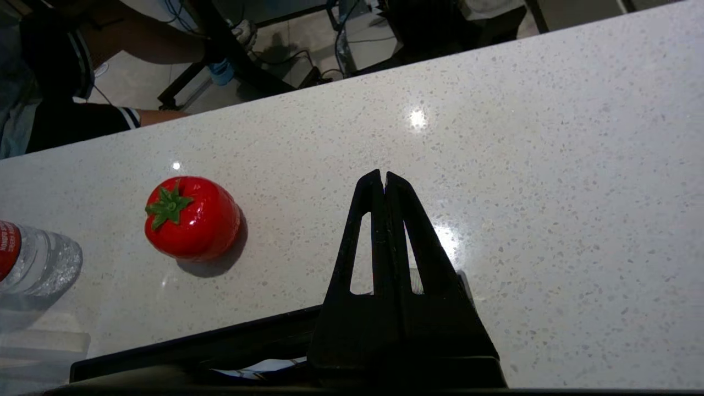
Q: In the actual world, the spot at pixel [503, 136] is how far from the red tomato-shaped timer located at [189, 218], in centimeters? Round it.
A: 27 centimeters
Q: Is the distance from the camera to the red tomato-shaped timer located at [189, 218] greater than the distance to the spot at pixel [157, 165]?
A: no
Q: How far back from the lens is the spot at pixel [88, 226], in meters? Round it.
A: 0.38 meters
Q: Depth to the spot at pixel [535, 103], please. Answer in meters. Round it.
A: 0.31 meters
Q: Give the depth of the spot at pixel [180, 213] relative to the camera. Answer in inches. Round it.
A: 11 inches
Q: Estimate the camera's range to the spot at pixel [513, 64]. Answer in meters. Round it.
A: 0.32 meters
